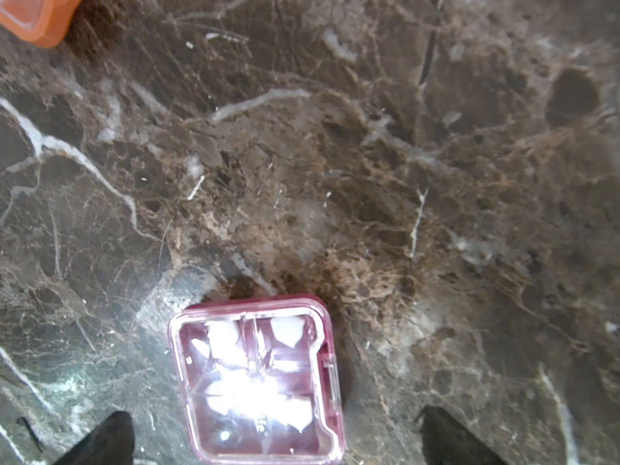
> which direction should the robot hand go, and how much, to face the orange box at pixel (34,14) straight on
Left by 9.5 cm; up by 11.4 cm.
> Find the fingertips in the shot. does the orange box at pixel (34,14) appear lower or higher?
Higher.
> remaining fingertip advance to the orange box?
Around 7.8 cm.
